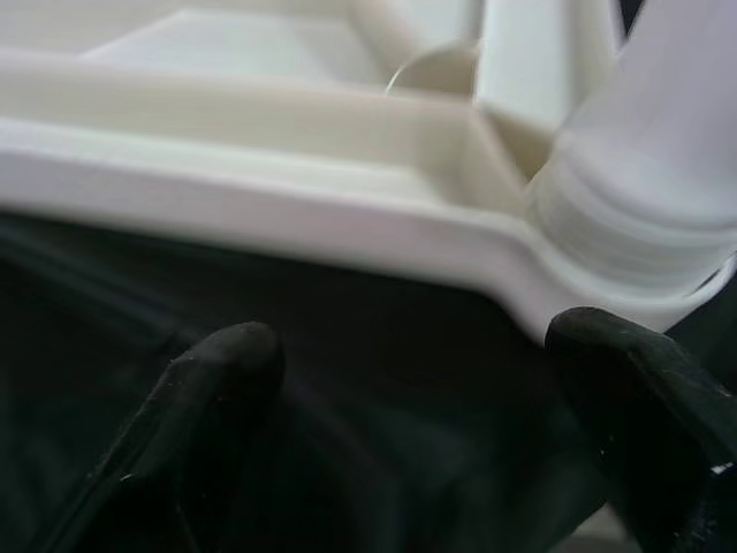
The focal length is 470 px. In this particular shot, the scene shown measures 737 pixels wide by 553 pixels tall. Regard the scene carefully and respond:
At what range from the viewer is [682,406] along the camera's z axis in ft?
0.21

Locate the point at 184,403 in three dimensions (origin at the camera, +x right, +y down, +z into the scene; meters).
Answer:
(-0.027, 0.018, 0.066)

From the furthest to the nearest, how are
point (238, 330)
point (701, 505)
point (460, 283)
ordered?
point (460, 283), point (238, 330), point (701, 505)

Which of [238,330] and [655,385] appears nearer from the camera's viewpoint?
[655,385]

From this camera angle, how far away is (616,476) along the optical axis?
0.07 m

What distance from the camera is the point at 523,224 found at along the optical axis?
129 mm

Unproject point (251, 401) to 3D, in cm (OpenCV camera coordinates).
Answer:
(-2.2, 2.3, 8.5)

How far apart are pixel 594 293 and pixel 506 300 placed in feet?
0.08

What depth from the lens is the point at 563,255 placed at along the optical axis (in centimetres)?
12.6

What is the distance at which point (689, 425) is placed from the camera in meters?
0.06

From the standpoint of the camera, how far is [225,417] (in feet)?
0.24

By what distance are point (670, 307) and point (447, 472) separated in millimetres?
76

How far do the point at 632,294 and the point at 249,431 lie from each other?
103 mm

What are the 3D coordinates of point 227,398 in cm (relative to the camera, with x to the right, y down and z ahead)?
(-2.3, 1.9, 7.4)

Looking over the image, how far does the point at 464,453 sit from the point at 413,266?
0.178 ft

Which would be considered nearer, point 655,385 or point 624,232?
point 655,385

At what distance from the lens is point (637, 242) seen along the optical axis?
0.10 metres

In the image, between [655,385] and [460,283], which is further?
[460,283]

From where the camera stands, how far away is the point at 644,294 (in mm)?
124

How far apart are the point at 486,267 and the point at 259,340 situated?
0.07 m

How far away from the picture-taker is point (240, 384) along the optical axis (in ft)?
0.26

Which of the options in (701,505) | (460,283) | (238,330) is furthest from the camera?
(460,283)

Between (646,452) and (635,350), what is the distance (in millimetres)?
17
